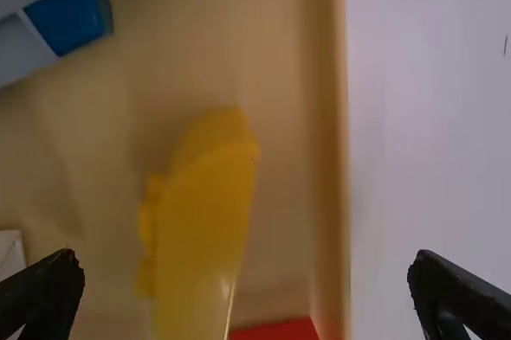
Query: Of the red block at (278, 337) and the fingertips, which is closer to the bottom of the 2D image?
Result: the red block at (278, 337)
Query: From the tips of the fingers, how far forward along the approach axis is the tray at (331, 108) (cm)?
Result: 2.5
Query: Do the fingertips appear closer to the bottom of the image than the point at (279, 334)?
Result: no
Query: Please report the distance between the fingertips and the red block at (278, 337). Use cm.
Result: 4.5
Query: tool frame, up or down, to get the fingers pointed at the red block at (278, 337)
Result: down
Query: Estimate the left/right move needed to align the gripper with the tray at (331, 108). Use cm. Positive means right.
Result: 2.6
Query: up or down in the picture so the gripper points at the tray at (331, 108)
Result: up
